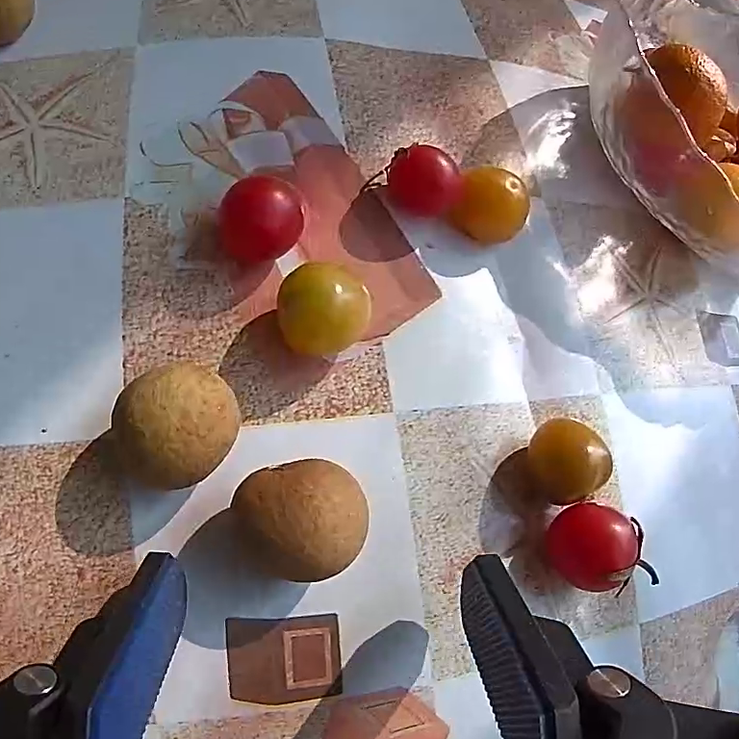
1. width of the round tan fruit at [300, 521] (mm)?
24 mm
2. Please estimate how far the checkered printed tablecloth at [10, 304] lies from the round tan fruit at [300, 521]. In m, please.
0.091 m
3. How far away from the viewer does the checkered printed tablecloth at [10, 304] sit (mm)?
133 mm
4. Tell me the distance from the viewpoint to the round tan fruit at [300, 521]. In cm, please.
11.0 cm
